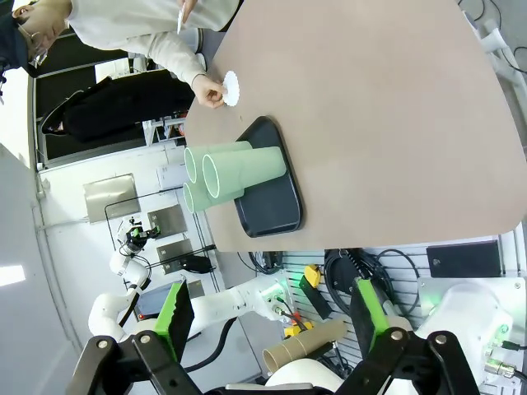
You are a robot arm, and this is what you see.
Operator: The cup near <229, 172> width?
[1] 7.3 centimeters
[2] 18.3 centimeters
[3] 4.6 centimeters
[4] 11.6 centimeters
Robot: [1] 7.3 centimeters
